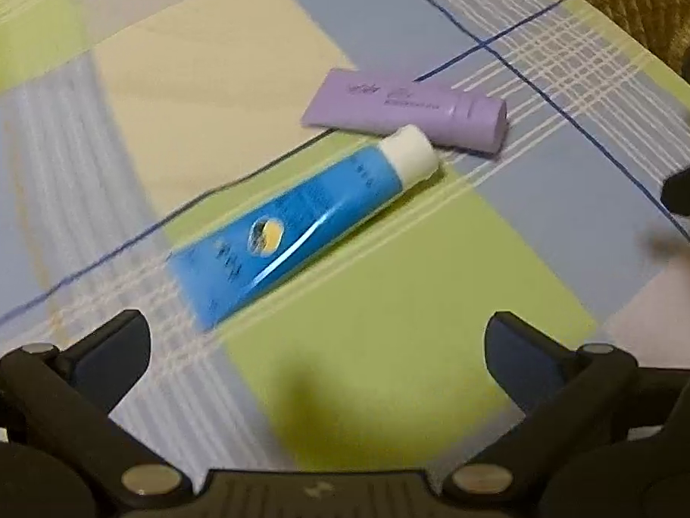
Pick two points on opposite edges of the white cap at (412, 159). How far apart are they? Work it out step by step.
Actual size ~ 2.7 cm
Edges: (396, 131), (424, 179)
Size in the image = sqrt((424 - 396)**2 + (179 - 131)**2) = 56 px
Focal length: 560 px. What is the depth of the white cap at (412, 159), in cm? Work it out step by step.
Distance from the camera = focal length * actual size / size in the image = 560 * 2.7 / 56 = 27.0 cm
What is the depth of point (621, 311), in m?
0.236
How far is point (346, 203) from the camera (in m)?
0.263
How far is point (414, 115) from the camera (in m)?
0.290
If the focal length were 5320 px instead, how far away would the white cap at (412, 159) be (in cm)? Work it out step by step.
Distance from the camera = focal length * actual size / size in the image = 5320 * 2.7 / 56 = 256.5 cm
